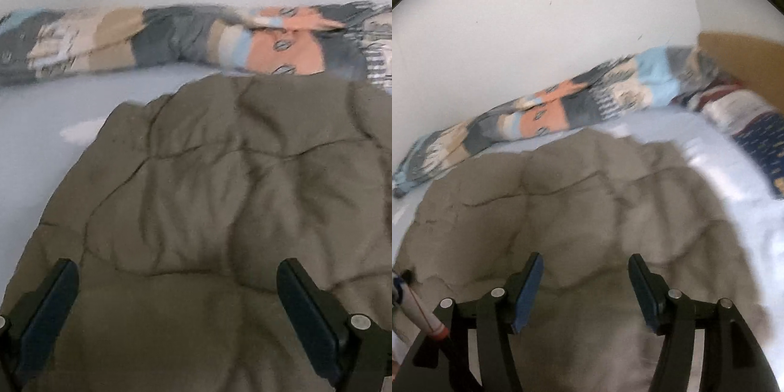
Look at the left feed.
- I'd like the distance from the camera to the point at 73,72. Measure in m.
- Approximately 0.642 metres.
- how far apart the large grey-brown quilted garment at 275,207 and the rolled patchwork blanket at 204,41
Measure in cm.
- Approximately 57.1 centimetres.
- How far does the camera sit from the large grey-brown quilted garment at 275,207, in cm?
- Approximately 16.2 centimetres.
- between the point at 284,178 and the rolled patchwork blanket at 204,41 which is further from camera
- The rolled patchwork blanket at 204,41.
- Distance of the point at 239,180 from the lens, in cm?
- Approximately 17.7 centimetres.
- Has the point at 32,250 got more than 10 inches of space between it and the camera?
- Nope.
